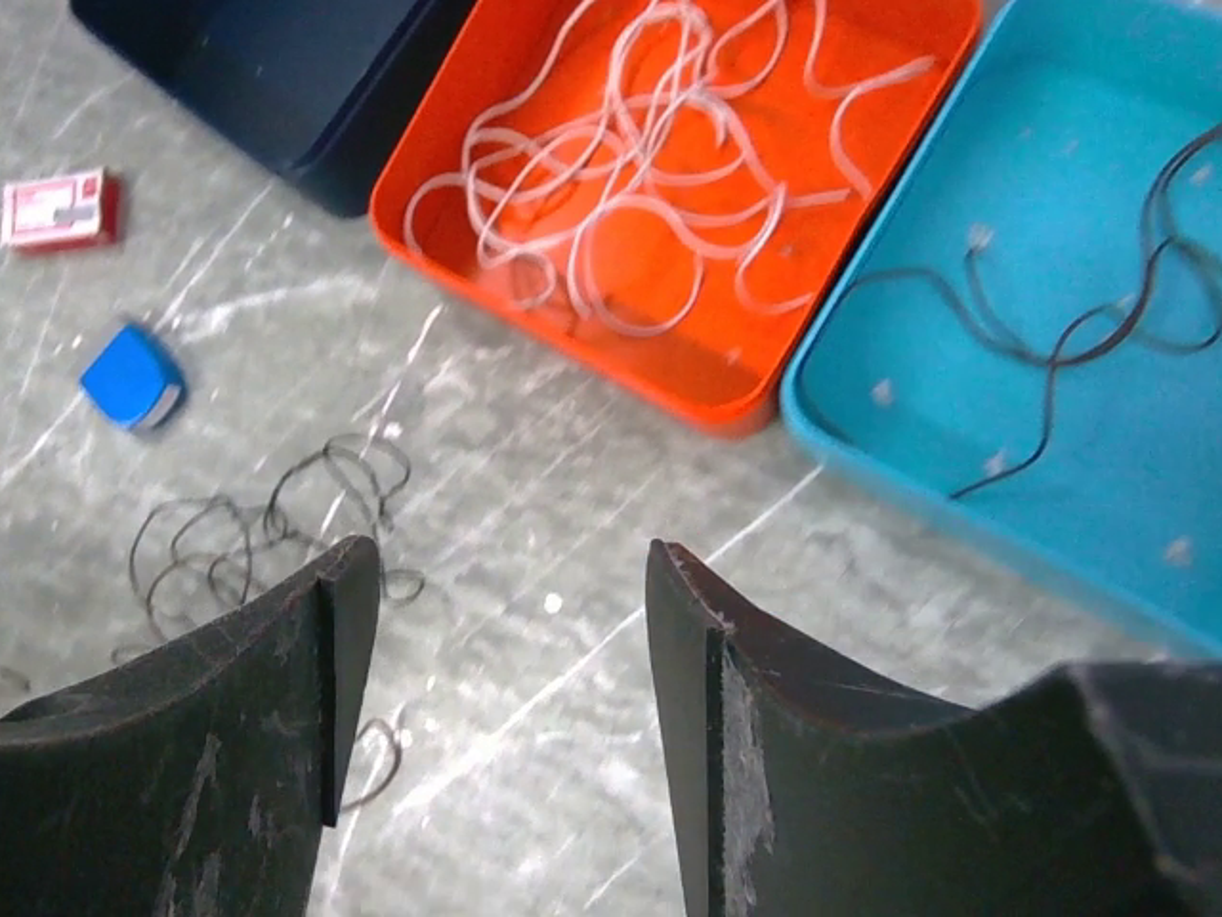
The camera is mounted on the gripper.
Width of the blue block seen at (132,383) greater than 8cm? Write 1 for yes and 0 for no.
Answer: 0
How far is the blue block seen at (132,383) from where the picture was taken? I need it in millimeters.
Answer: 419mm
